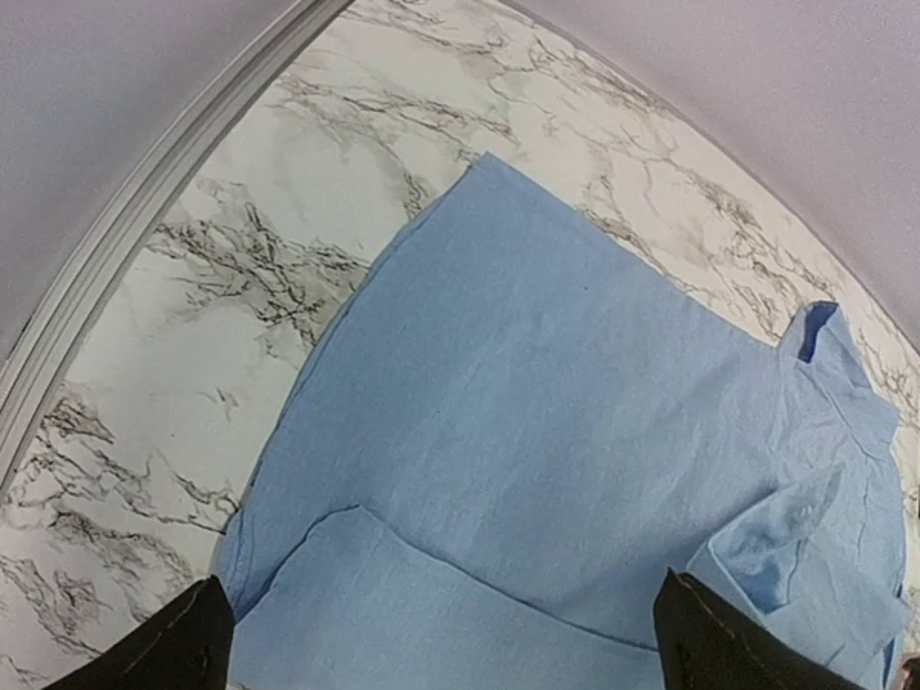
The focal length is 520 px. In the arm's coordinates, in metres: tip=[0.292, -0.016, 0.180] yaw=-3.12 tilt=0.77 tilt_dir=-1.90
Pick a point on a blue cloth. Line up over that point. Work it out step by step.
Blue cloth: at (549, 423)
Going straight down, the gripper lands at: (341, 541)
Gap right in the picture ~ 0.124 m
Gap up in the picture ~ 0.063 m
Picture right, in the arm's axes = (cos(yaw), sin(yaw)) = (cos(-3.12), sin(-3.12)) = (-1.000, -0.022)
Picture up, in the arm's axes = (-sin(yaw), cos(yaw)) = (0.022, -1.000)
Move = gap right * picture right + gap up * picture up = 0.124 * (-1.000, -0.022) + 0.063 * (0.022, -1.000) = (-0.123, -0.066) m
Goal = tip + move = (0.292, -0.016) + (-0.123, -0.066) = (0.169, -0.082) m
Length of the move = sqrt((-0.123)**2 + (-0.066)**2) = 0.140 m
Lined up before moving (within 0.02 m)? 0.140 >= 0.02, so no
